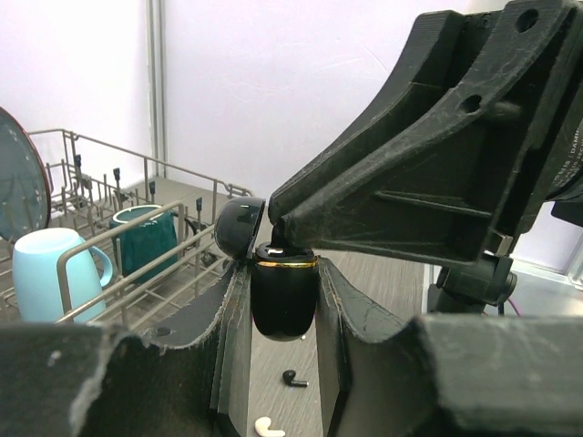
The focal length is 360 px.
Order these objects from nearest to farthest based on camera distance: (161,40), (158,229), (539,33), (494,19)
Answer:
(539,33) → (494,19) → (158,229) → (161,40)

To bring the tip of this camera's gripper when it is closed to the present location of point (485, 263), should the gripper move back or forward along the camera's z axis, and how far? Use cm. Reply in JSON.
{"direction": "forward", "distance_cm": 30.3}

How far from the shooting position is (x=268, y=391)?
0.404 metres

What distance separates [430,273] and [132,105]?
0.781 metres

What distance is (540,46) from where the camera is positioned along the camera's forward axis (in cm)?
11.6

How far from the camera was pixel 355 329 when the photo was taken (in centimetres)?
7.1

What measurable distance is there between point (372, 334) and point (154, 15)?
98.4 centimetres

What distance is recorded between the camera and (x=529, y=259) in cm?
75.0

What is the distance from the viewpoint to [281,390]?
1.342 feet

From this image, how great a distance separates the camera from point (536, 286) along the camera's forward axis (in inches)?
26.97

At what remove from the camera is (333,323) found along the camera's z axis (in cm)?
8.3

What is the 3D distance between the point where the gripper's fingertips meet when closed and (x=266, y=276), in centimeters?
2.6

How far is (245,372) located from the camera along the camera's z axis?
0.116 meters

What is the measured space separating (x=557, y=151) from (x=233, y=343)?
141mm

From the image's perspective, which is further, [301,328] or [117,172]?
[117,172]

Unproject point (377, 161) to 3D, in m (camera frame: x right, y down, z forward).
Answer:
(0.031, -0.022, 0.131)

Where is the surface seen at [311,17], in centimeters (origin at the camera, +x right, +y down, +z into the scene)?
(3.9, -41.8, 73.1)

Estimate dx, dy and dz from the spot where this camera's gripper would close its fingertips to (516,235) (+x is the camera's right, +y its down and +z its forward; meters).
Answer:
(0.099, -0.012, 0.002)

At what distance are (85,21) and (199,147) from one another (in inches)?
13.97

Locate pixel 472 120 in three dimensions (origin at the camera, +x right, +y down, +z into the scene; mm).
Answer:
(64, -35, 125)

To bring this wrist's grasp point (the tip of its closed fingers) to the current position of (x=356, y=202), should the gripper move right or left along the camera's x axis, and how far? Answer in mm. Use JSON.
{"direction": "right", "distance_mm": 27}

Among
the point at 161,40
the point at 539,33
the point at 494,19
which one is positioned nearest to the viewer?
the point at 539,33

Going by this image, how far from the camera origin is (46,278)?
1.179 feet

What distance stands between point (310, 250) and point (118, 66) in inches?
33.63

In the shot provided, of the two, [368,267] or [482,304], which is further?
[368,267]

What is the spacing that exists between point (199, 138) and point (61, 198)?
358 mm

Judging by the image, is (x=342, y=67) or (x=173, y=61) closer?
(x=342, y=67)
